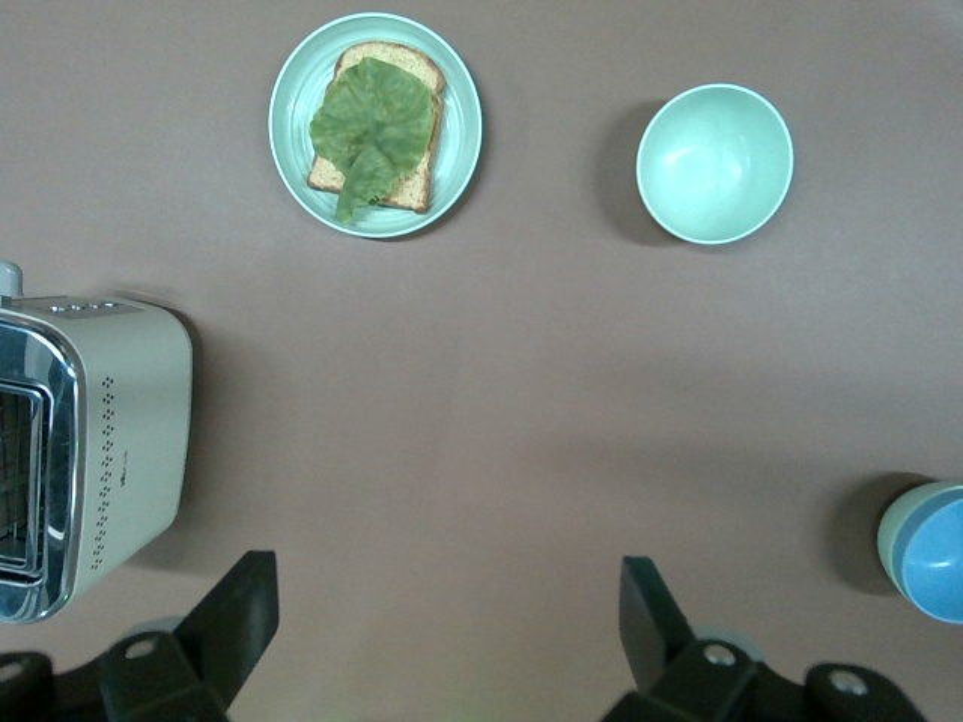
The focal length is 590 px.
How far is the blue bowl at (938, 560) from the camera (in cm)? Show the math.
Actual span ≈ 11.5 cm
Edge pixels: (919, 486), (919, 608)
Apparent span = 608 - 486 = 122 px
Distance = focal length × actual span / apparent span = 590 × 11.5 / 122 = 55.6 cm
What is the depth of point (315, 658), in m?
0.655
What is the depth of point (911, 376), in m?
0.583
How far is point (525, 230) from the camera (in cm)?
57.2
